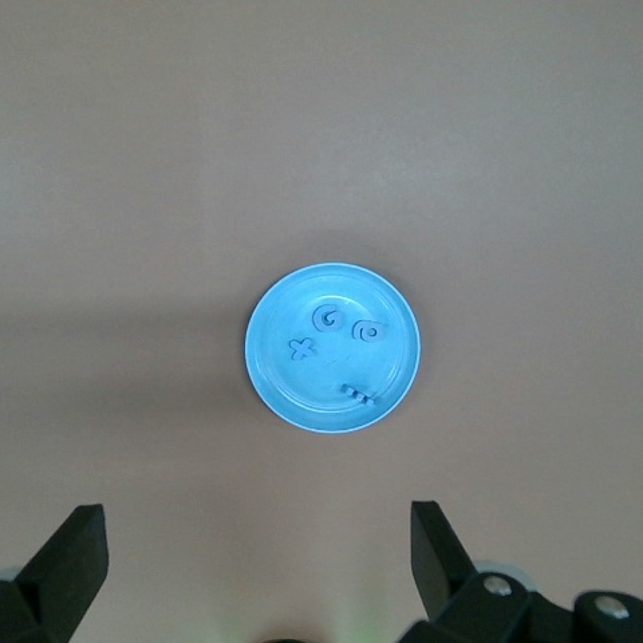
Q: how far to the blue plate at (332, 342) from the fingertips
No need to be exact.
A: 446 millimetres
